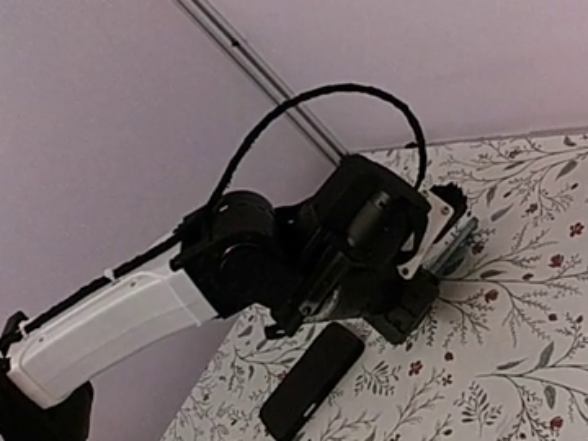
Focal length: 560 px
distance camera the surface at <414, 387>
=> 51.7 centimeters
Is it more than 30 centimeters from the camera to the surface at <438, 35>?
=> yes
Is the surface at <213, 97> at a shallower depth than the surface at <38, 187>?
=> no
